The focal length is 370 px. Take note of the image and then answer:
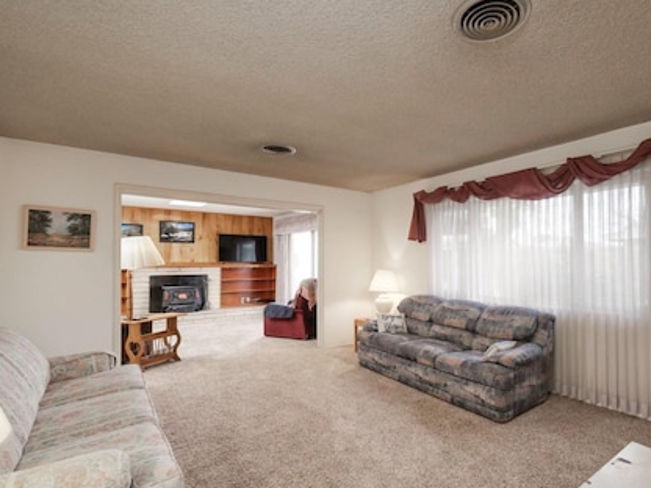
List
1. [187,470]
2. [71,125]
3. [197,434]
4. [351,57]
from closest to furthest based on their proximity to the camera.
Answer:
1. [351,57]
2. [187,470]
3. [197,434]
4. [71,125]

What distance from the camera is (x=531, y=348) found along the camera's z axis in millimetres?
2862

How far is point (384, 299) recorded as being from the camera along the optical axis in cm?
477

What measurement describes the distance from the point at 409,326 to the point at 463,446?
1.88 meters

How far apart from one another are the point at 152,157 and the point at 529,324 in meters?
4.04

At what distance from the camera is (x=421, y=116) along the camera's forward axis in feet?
8.71

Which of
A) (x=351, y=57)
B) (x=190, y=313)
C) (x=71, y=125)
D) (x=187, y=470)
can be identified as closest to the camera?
(x=351, y=57)

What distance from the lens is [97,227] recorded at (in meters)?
3.97

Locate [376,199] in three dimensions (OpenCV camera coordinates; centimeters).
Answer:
(82, -66, 549)

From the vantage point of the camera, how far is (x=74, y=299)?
3863 millimetres

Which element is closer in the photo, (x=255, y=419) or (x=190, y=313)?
(x=255, y=419)

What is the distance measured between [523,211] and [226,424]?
324 cm

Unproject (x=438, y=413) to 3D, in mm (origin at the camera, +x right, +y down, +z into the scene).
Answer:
(938, 1374, 2820)

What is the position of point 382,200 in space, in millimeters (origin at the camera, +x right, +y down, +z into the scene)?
(896, -626, 5358)

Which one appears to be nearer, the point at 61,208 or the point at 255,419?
the point at 255,419

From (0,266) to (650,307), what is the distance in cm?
539

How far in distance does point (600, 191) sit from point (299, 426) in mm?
3101

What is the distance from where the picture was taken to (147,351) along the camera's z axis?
193 inches

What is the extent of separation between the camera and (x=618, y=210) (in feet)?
8.80

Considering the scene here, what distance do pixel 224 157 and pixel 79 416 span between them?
259cm

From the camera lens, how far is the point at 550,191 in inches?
121

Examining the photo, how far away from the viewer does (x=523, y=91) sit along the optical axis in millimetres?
2178
